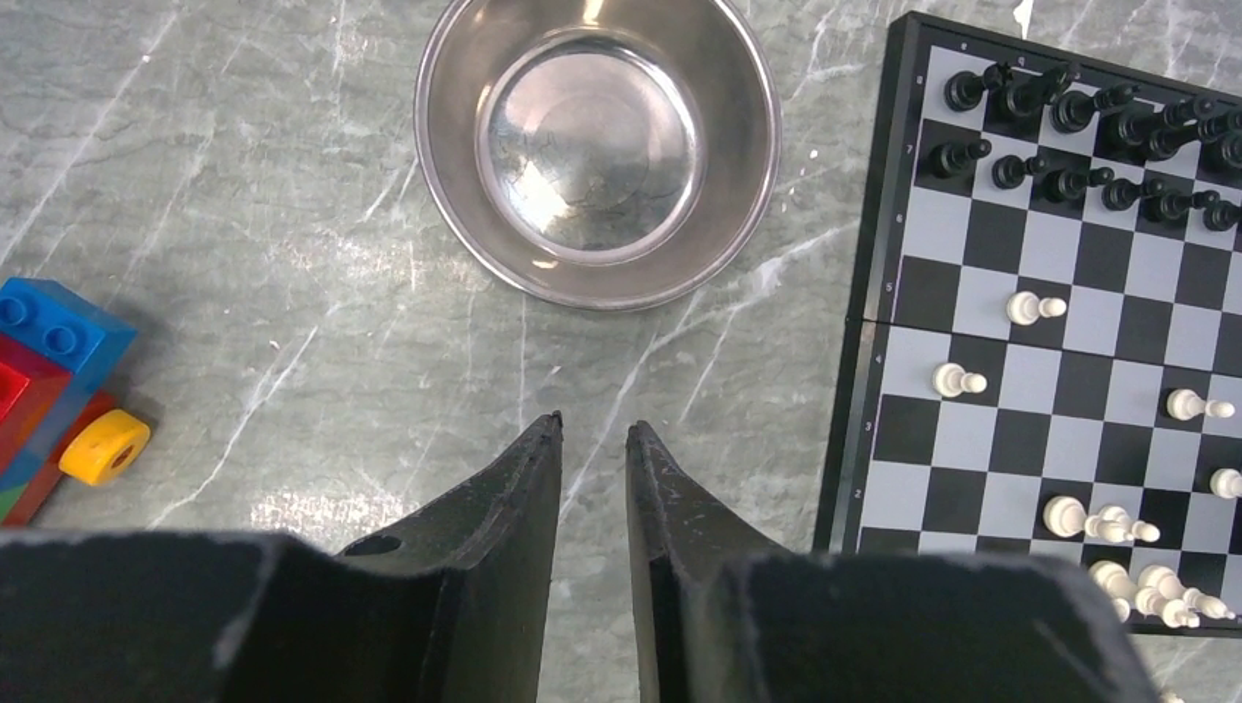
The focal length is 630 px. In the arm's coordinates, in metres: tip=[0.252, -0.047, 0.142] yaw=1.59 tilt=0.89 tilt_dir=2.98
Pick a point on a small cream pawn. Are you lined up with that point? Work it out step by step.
Small cream pawn: pixel (1188, 406)
Where the gripper would land if lowered straight down: (541, 389)
Error right in the image: about 0.324 m
Error up in the image: about -0.009 m
Image right, in the arm's axes = (cos(yaw), sin(yaw)) = (cos(1.59), sin(1.59)) = (-0.019, 1.000)
Image up, in the arm's axes = (-sin(yaw), cos(yaw)) = (-1.000, -0.019)
Move = error right * image right + error up * image up = 0.324 * (-0.019, 1.000) + (-0.009) * (-1.000, -0.019) = (0.003, 0.324) m
Goal = tip + move = (0.252, -0.047) + (0.003, 0.324) = (0.255, 0.277) m
Length of the move = sqrt(0.003^2 + 0.324^2) = 0.324 m
Lined up (within 0.02 m)? 0.324 >= 0.02, so no
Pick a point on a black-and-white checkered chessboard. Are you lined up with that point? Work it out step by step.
Black-and-white checkered chessboard: pixel (946, 472)
Where the gripper would land if lowered straight down: (541, 389)
Error right in the image: about 0.191 m
Error up in the image: about -0.041 m
Image right, in the arm's axes = (cos(yaw), sin(yaw)) = (cos(1.59), sin(1.59)) = (-0.019, 1.000)
Image up, in the arm's axes = (-sin(yaw), cos(yaw)) = (-1.000, -0.019)
Move = error right * image right + error up * image up = 0.191 * (-0.019, 1.000) + (-0.041) * (-1.000, -0.019) = (0.037, 0.192) m
Goal = tip + move = (0.252, -0.047) + (0.037, 0.192) = (0.289, 0.145) m
Length of the move = sqrt(0.037^2 + 0.192^2) = 0.196 m
Lined up (within 0.02 m)? 0.196 >= 0.02, so no
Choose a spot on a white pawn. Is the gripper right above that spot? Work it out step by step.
White pawn: pixel (1028, 308)
Where the gripper would land if lowered straight down: (541, 389)
Error right in the image: about 0.226 m
Error up in the image: about 0.038 m
Image right, in the arm's axes = (cos(yaw), sin(yaw)) = (cos(1.59), sin(1.59)) = (-0.019, 1.000)
Image up, in the arm's axes = (-sin(yaw), cos(yaw)) = (-1.000, -0.019)
Move = error right * image right + error up * image up = 0.226 * (-0.019, 1.000) + 0.038 * (-1.000, -0.019) = (-0.042, 0.225) m
Goal = tip + move = (0.252, -0.047) + (-0.042, 0.225) = (0.210, 0.178) m
Length of the move = sqrt((-0.042)^2 + 0.225^2) = 0.229 m
Lined up (within 0.02 m)? 0.229 >= 0.02, so no
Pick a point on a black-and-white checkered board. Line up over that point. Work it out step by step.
Black-and-white checkered board: pixel (1066, 432)
Where the gripper would land if lowered straight down: (541, 389)
Error right in the image: about 0.259 m
Error up in the image: about -0.023 m
Image right, in the arm's axes = (cos(yaw), sin(yaw)) = (cos(1.59), sin(1.59)) = (-0.019, 1.000)
Image up, in the arm's axes = (-sin(yaw), cos(yaw)) = (-1.000, -0.019)
Move = error right * image right + error up * image up = 0.259 * (-0.019, 1.000) + (-0.023) * (-1.000, -0.019) = (0.018, 0.259) m
Goal = tip + move = (0.252, -0.047) + (0.018, 0.259) = (0.270, 0.212) m
Length of the move = sqrt(0.018^2 + 0.259^2) = 0.260 m
Lined up before the move (within 0.02 m)? 0.260 >= 0.02, so no
